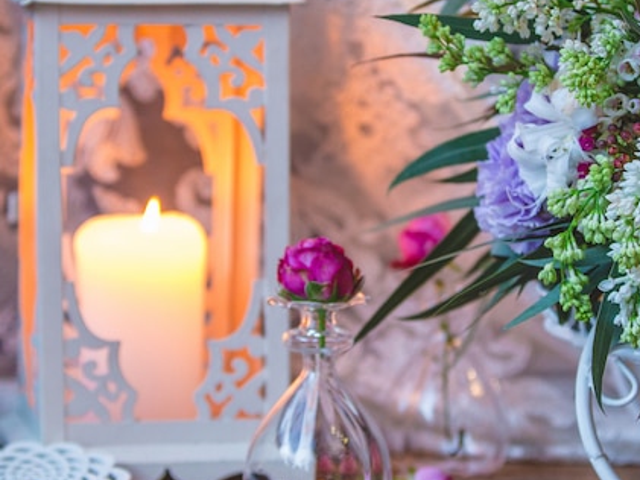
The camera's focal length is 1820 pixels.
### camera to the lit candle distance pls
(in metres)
0.953 m or so.

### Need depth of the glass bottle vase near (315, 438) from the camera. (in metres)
Roughly 0.863 m.

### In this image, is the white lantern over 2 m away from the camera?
No.

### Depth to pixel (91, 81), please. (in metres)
I'd estimate 0.929 m.

